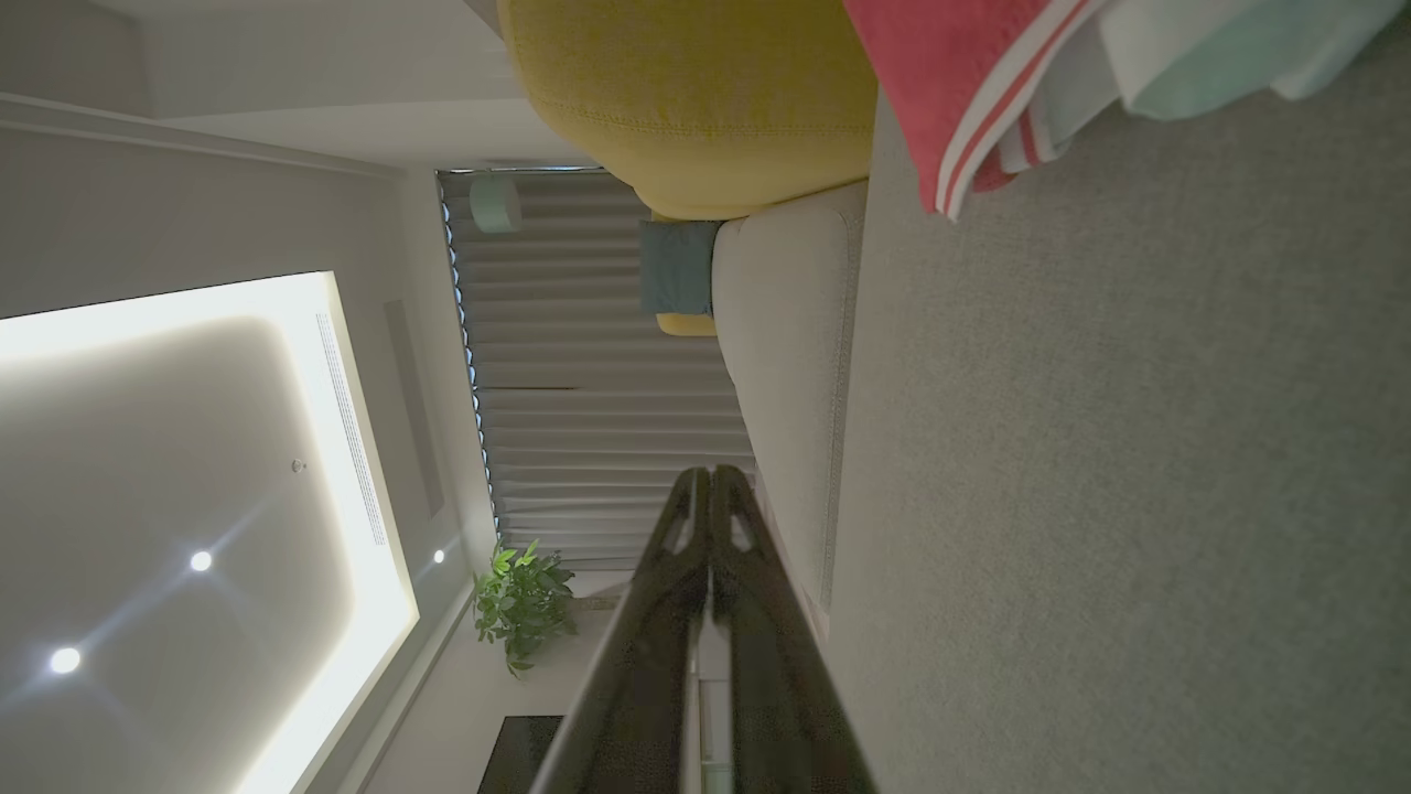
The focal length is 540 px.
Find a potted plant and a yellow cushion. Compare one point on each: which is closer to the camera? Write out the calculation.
Potted plant: at (521, 591), depth ≈ 357.9 cm
Yellow cushion: at (712, 95), depth ≈ 46.8 cm
Comparison: 46.8 < 357.9
Closer to the camera: yellow cushion
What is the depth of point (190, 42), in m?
1.549
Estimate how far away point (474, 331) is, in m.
3.787
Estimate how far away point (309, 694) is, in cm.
275.0
